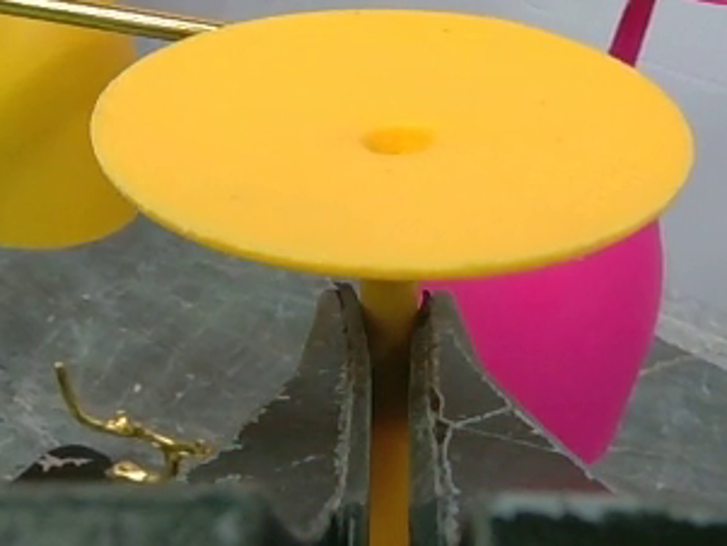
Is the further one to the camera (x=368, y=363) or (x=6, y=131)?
(x=6, y=131)

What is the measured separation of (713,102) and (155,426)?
0.323 m

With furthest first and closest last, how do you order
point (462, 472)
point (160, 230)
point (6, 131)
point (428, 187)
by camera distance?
1. point (160, 230)
2. point (6, 131)
3. point (428, 187)
4. point (462, 472)

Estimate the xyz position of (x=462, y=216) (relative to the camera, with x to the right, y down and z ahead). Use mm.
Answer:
(11, -6, 101)

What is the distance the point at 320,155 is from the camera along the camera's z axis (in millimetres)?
112

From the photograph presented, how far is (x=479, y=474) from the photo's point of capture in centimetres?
7.8

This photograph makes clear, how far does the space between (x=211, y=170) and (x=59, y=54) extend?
238 millimetres

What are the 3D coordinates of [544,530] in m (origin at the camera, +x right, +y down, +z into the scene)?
(0.006, 0.009, 0.034)

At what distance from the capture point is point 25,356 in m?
0.484

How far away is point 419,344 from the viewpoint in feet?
0.382

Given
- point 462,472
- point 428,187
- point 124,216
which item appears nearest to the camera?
point 462,472

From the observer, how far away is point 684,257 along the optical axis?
20.74 inches

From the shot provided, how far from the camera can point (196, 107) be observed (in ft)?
0.393

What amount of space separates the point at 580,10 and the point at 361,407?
17.51 inches

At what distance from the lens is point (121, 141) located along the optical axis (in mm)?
111

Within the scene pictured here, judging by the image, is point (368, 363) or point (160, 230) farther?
point (160, 230)

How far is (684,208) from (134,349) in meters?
0.306

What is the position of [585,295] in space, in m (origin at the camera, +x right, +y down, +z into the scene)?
(0.065, 0.006, 0.272)

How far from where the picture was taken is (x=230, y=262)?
0.567 metres

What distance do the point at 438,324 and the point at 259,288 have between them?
43.3 cm

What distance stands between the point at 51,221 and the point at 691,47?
0.323 metres

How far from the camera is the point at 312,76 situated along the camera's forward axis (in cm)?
13.0

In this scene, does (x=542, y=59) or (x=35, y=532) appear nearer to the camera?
(x=35, y=532)
